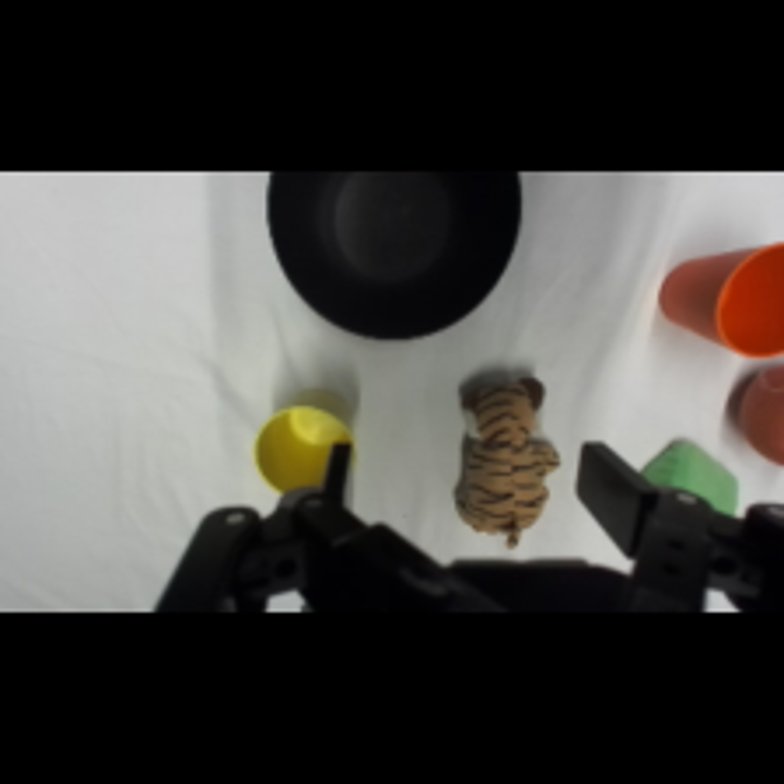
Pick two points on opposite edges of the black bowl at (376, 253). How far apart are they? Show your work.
Actual size: about 17.0 cm
Edge pixels: (278, 255), (509, 255)
Size in pixels = 509 - 278 = 231 px
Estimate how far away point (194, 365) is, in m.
0.39
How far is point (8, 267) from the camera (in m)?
0.36
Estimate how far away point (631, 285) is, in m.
0.37
